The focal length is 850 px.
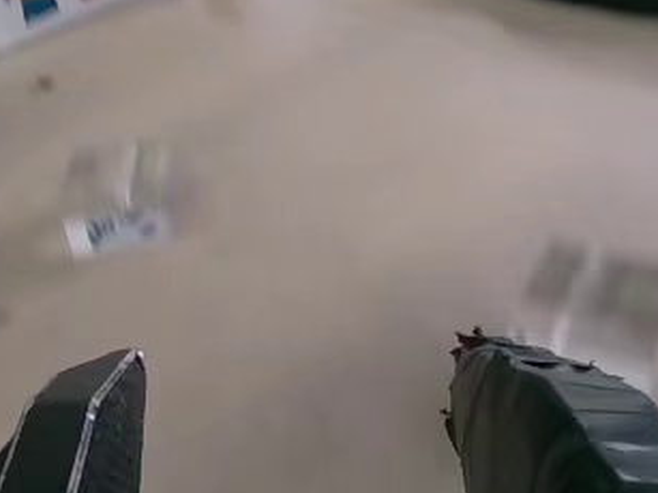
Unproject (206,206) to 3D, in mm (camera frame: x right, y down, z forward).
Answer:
(-38, -12, 259)

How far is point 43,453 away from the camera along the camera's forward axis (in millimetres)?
70

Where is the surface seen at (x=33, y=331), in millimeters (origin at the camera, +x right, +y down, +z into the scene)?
(-80, 23, 220)

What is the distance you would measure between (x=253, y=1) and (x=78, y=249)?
193 millimetres

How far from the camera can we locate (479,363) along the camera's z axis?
0.10 meters

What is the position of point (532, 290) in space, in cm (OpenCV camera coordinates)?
(4.8, 1.1, 21.0)

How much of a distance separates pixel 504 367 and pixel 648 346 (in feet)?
0.37

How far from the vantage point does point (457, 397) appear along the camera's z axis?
10.5 centimetres

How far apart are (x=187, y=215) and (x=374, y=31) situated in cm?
14.0

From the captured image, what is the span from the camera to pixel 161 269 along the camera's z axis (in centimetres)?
23.7

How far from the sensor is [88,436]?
2.87 inches

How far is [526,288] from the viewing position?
21.1 centimetres

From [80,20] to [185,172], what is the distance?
0.17 metres

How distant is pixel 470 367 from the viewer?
101mm

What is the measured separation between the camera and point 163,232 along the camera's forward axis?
25.0 cm

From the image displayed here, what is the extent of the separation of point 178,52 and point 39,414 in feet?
0.99

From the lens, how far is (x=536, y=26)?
0.34m
